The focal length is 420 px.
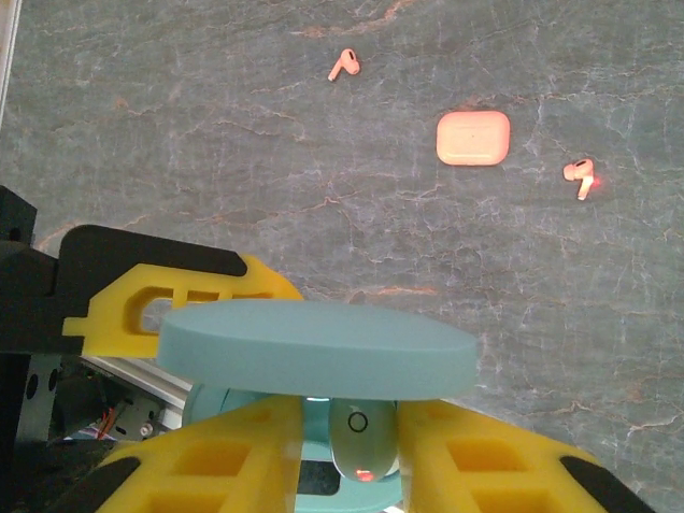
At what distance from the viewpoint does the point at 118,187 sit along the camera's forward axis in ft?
1.59

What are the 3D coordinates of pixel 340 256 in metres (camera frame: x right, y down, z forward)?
(-0.002, 0.000, 0.414)

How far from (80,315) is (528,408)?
386 millimetres

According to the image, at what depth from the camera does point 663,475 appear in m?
0.35

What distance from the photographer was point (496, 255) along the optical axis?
0.37m

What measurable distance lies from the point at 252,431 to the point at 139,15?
20.78 inches

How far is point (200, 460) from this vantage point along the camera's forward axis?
71 mm

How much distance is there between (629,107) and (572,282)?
0.15 metres

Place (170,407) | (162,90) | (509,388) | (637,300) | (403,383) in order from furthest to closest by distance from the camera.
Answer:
(170,407) → (162,90) → (509,388) → (637,300) → (403,383)

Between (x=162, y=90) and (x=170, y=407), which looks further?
(x=170, y=407)

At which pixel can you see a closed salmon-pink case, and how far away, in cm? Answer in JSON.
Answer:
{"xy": [473, 139], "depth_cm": 35.3}

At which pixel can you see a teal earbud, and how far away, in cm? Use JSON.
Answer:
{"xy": [362, 437], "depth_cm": 9.1}

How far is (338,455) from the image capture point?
0.09m

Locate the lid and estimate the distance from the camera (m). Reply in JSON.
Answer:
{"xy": [317, 350], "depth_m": 0.064}

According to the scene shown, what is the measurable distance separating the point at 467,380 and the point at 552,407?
0.36m

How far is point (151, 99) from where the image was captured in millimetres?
461

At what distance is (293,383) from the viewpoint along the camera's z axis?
63 millimetres

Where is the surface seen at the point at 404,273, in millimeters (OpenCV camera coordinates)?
(59, 16, 397)

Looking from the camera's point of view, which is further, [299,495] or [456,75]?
[456,75]

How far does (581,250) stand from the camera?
1.156 ft
